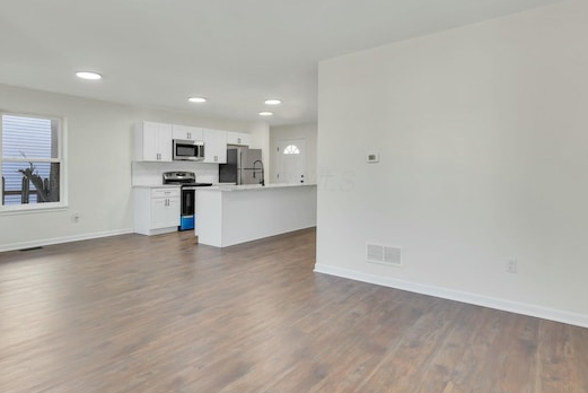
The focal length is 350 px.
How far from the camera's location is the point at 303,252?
16.5ft

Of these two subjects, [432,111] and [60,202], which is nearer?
[432,111]

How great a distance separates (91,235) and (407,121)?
542 cm

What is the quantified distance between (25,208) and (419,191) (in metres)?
5.50

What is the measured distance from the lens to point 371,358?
2218mm

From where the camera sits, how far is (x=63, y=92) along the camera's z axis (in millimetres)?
5257

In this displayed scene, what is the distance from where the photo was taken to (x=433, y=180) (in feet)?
10.6

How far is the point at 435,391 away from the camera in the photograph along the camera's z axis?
75.3 inches

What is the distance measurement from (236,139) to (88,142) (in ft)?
10.6

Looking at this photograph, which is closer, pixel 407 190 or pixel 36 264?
pixel 407 190

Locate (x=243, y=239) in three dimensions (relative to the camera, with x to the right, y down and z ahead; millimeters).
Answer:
(-815, 684, 5622)

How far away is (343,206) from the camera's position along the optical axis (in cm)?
380

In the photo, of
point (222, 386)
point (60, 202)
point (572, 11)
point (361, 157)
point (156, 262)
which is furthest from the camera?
point (60, 202)

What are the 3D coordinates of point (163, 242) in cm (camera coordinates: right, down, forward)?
(-213, 73, 569)

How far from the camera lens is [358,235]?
12.2 feet

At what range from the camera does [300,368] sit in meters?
2.09

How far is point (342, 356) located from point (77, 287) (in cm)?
271

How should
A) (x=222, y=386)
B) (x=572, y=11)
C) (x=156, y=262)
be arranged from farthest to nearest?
1. (x=156, y=262)
2. (x=572, y=11)
3. (x=222, y=386)

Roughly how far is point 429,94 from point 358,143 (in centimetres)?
82

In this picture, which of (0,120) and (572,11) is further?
(0,120)

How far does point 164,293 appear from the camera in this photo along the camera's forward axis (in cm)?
331

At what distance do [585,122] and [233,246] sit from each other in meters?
4.30

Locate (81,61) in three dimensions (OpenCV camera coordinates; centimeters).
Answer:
(-240, -153, 383)
